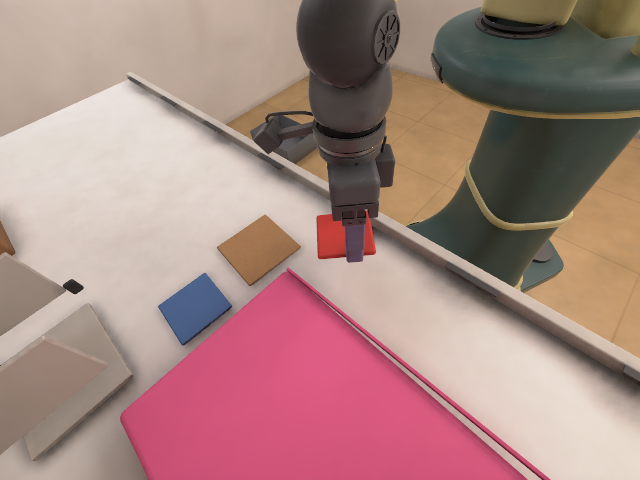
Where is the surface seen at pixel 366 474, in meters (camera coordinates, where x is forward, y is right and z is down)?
(0.265, 0.041, 0.205)

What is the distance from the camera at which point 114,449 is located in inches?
13.34

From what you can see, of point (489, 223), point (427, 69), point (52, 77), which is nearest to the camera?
point (489, 223)

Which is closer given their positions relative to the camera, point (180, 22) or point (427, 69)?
point (180, 22)

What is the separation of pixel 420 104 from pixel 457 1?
62.8cm

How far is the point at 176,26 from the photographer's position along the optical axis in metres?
1.751

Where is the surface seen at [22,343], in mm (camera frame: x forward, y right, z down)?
(429, -421, 147)

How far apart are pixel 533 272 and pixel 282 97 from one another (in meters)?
2.169

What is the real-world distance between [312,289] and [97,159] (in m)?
0.636

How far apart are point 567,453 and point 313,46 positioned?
436 mm

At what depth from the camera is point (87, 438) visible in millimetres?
348

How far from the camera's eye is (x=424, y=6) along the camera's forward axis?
83.05 inches

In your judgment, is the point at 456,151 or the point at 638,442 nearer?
the point at 638,442

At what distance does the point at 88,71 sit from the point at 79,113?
105.8 cm

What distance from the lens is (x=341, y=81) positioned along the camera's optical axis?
0.234 m

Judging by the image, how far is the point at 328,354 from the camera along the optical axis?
329mm

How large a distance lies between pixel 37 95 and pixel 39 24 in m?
0.311

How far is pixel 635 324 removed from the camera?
1.162 m

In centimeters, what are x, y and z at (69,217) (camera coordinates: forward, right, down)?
(57.8, -47.9, -4.3)

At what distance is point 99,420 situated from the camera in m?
0.358

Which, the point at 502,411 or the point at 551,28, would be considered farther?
the point at 551,28

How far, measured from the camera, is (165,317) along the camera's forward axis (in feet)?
1.397

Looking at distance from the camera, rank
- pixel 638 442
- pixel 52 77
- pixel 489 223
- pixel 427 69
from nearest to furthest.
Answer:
pixel 638 442
pixel 489 223
pixel 52 77
pixel 427 69
